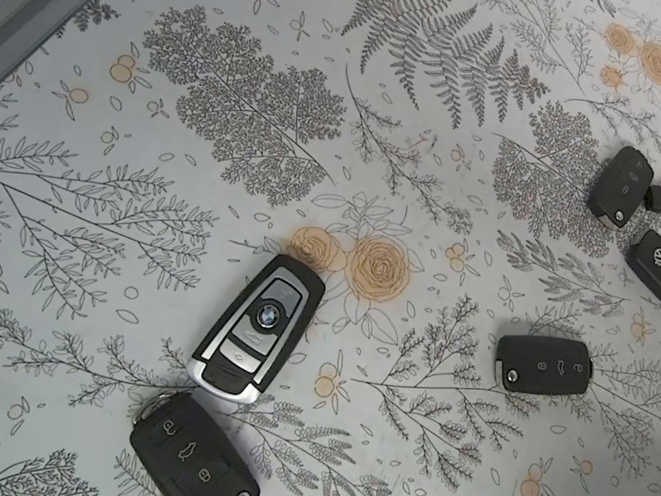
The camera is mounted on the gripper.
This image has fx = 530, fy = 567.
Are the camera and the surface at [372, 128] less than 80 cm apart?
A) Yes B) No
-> A
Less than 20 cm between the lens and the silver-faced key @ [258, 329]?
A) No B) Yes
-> A
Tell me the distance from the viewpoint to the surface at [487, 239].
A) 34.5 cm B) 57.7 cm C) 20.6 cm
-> A
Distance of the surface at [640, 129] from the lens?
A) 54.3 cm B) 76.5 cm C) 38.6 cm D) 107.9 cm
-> C
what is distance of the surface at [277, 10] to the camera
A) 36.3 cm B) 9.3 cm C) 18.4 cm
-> A
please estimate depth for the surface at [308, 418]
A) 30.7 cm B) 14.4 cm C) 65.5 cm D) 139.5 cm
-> A
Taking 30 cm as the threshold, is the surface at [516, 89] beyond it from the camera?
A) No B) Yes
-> B
